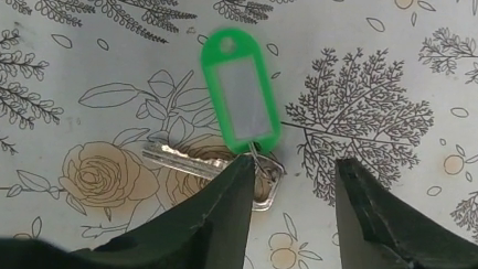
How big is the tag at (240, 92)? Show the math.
Actual span ≈ 4.4 cm
Edge pixels: (223, 30), (255, 144)
Apparent span = sqrt((255 - 223)^2 + (144 - 30)^2) = 118 px
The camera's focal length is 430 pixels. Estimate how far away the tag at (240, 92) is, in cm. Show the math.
Distance = focal length * actual span / apparent span = 430 * 4.4 / 118 = 16.0 cm
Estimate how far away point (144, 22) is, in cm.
14.8
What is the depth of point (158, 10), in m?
0.15
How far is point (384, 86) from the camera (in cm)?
16.8
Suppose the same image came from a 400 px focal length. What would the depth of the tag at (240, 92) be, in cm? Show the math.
Distance = focal length * actual span / apparent span = 400 * 4.4 / 118 = 14.9 cm
